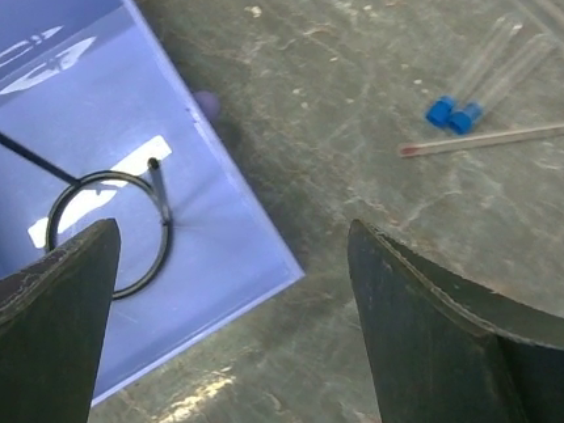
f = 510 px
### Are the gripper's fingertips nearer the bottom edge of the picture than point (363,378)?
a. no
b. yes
a.

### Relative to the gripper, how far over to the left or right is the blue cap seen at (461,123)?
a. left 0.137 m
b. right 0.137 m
b.

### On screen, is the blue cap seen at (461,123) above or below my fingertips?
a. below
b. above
b.

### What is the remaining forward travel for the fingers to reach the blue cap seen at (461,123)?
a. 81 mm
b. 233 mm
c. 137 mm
c.

